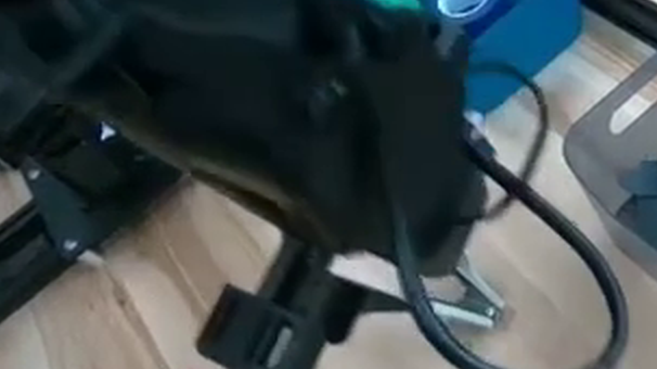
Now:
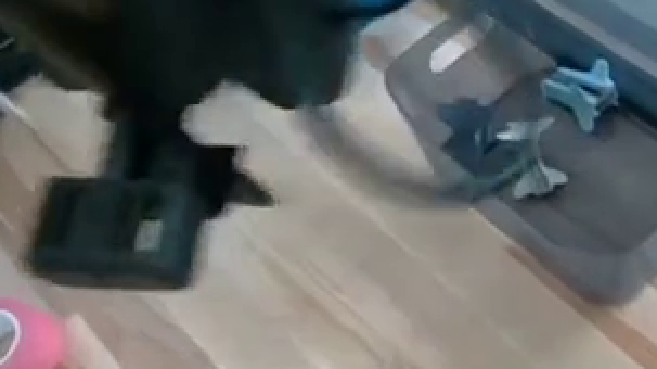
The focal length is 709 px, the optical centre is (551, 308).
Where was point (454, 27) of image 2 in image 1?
[638, 82]
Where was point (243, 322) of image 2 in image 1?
out of view
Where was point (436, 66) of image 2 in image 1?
[617, 126]
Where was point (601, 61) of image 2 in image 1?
out of view
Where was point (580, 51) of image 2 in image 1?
out of view
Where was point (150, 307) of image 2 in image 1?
out of view
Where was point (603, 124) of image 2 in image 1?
out of view
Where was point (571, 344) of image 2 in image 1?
out of view
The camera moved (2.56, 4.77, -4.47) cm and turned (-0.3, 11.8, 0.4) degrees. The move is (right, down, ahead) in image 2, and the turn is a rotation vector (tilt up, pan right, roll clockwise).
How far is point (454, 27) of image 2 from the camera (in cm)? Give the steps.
Match in image 1: (638, 82)
Lens distortion: small
Corrected for the turn = (638, 82) rotated by (0.3, -11.8, -0.4) degrees = (490, 79)
Parallax in y = 79 − 27 = 52 px
Pixels from centre = 79 − 308 = -229 px
Depth = (focal length × move down − pixels from centre × move ahead) / parallax = (709 × 4.77 − (-229) × (-4.47)) / 52 = (3381.93 − 1023.63) / 52 = 2358.3 / 52 = 45.4 cm
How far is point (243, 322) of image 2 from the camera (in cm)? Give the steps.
Match in image 1: out of view, so can't triangulate
Estimated depth ≈ 45.2 cm
